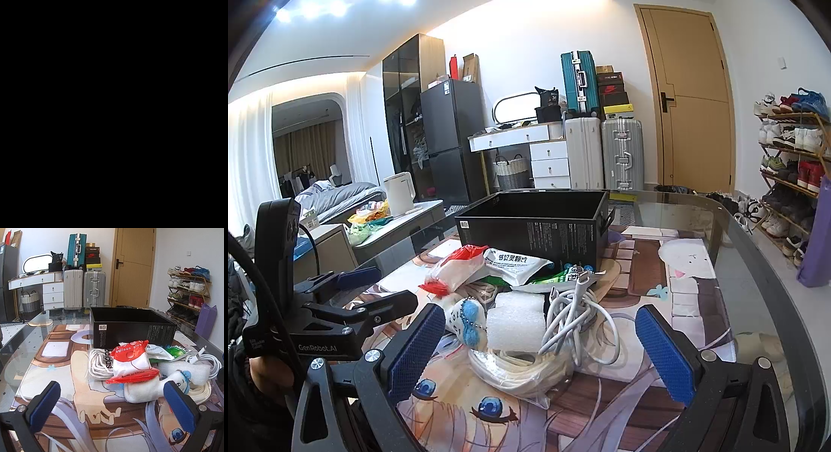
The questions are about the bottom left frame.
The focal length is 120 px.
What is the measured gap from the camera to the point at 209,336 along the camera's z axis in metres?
1.289

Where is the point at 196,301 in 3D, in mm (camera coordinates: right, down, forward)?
(1075, -504, 1231)

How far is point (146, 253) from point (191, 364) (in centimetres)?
281.0

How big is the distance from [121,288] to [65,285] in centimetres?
118.7

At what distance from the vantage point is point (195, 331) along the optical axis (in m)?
1.289

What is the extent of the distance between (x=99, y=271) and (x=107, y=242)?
2.578 feet

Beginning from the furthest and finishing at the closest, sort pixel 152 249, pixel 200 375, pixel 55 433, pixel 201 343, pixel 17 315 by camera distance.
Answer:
pixel 152 249 → pixel 17 315 → pixel 201 343 → pixel 200 375 → pixel 55 433

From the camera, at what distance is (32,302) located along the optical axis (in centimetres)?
163.0

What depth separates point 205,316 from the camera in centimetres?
111.9

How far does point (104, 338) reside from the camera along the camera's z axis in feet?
0.717

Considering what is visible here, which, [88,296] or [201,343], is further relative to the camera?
[88,296]

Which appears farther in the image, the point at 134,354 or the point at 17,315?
the point at 17,315

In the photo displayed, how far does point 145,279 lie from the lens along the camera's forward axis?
2424mm

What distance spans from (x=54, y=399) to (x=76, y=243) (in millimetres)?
2087

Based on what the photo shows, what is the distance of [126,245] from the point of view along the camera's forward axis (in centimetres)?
194.2

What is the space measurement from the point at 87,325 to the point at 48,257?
2.178m

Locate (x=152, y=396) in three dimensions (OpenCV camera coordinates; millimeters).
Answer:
(51, 70, 138)

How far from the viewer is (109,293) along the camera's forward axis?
7.861 feet

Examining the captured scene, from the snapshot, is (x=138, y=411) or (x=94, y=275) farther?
(x=94, y=275)

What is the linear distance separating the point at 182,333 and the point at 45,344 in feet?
1.495

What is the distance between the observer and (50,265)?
148.7cm

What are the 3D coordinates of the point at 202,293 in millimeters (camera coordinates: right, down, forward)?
(1115, -598, 1135)

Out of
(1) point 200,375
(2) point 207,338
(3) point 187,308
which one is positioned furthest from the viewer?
(3) point 187,308
